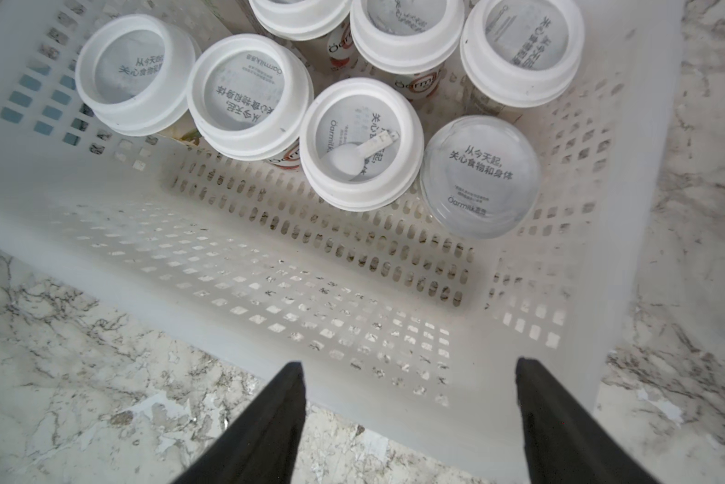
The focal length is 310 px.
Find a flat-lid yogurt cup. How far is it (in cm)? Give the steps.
Position in the image: (249, 89)
Endpoints: (187, 84), (306, 109)
Size in pixels = sqrt((306 - 187)^2 + (109 - 84)^2) = 122 px
Actual size ≈ 6.8 cm
Distance = focal length * actual size / size in pixels = 310 * 6.8 / 122 = 17.3 cm
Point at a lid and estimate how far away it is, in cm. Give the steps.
Position in the image: (479, 177)
Endpoints: (436, 133), (522, 219)
Size in pixels = sqrt((522 - 436)^2 + (219 - 133)^2) = 122 px
Actual size ≈ 7.0 cm
Distance = focal length * actual size / size in pixels = 310 * 7.0 / 122 = 17.8 cm
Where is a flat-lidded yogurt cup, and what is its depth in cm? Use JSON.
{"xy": [408, 10], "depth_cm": 18.2}
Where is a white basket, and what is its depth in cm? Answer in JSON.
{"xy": [408, 312], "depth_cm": 22.1}
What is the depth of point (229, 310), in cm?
14.4
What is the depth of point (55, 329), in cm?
24.4
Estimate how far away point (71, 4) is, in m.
0.182
